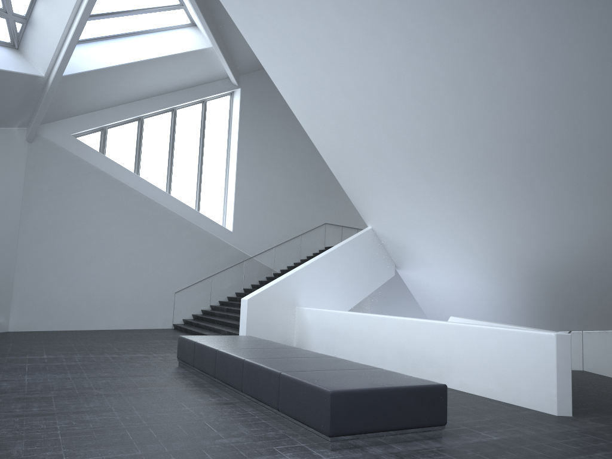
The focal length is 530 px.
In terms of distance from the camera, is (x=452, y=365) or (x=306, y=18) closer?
(x=452, y=365)

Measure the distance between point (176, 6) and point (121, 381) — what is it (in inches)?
513

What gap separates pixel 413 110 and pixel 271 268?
508 inches

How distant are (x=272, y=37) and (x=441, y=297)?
33.5ft

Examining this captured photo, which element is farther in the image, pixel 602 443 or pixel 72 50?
pixel 72 50

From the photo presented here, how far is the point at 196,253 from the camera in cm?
1963

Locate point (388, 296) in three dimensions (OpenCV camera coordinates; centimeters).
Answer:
(391, 315, 2503)

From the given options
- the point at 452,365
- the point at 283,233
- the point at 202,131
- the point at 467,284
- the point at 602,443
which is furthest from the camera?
the point at 283,233

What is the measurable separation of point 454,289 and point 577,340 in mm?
4369

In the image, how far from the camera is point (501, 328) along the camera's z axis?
8.09 metres

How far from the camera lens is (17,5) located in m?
13.0

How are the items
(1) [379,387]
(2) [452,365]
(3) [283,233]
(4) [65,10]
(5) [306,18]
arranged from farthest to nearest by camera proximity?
1. (3) [283,233]
2. (4) [65,10]
3. (5) [306,18]
4. (2) [452,365]
5. (1) [379,387]

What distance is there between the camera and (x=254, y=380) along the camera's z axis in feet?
22.1

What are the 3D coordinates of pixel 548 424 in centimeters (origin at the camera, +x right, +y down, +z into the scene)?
(300, 242, 657)

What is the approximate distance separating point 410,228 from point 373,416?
33.4 feet

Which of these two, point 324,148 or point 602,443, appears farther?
point 324,148

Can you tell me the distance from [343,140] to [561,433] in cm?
918

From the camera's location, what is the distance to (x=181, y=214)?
1928 cm

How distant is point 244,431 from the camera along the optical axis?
5641 millimetres

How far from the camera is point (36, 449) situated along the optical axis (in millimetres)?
4771

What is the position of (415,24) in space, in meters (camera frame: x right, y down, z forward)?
(1.72, -3.23, 8.33)

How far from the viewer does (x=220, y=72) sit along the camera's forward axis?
20.3 meters

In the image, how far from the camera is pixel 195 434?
18.0 ft
